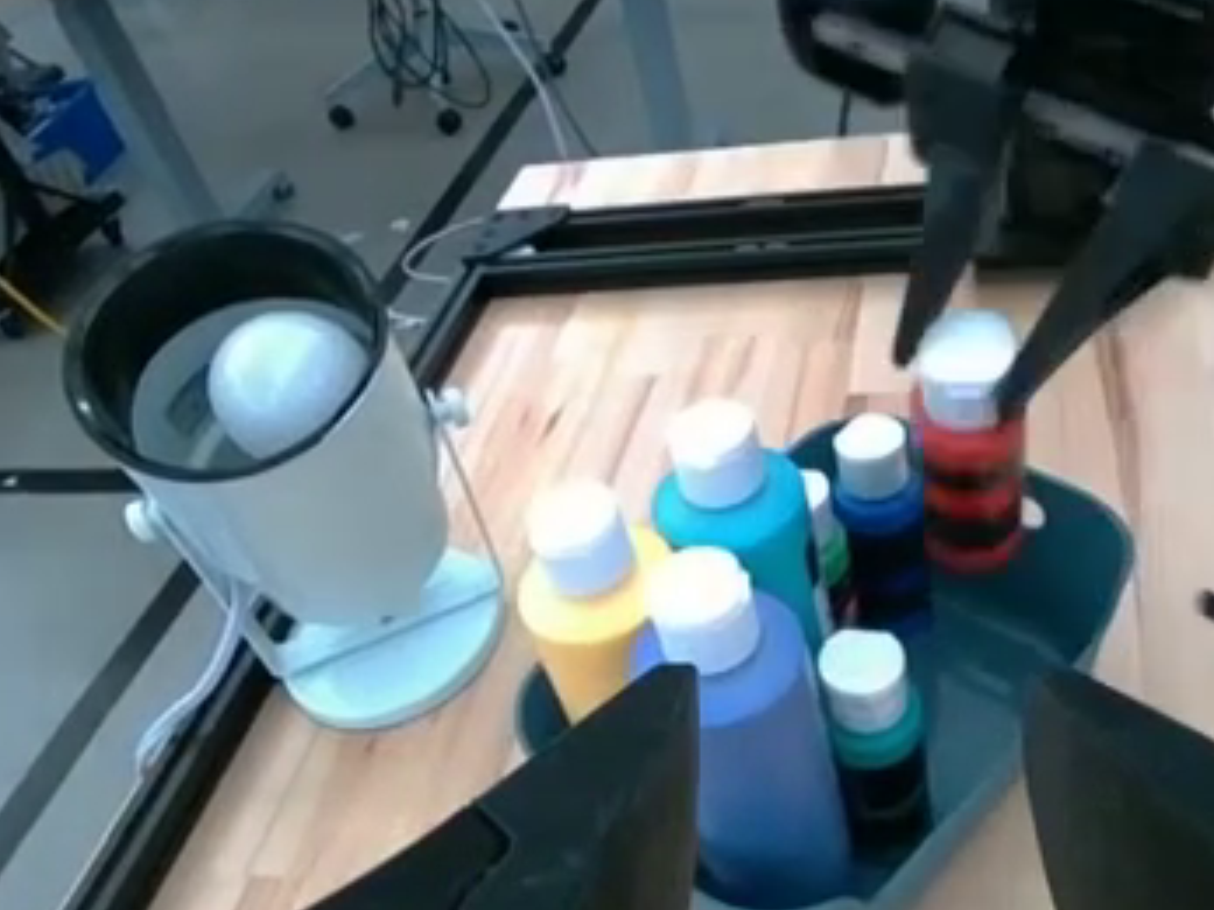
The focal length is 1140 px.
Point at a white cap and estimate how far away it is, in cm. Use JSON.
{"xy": [697, 586], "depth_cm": 29.9}
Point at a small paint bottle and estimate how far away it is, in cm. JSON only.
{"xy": [970, 435], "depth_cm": 32.5}
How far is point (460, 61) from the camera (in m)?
3.41
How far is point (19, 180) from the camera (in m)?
2.66
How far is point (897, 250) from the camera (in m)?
0.68
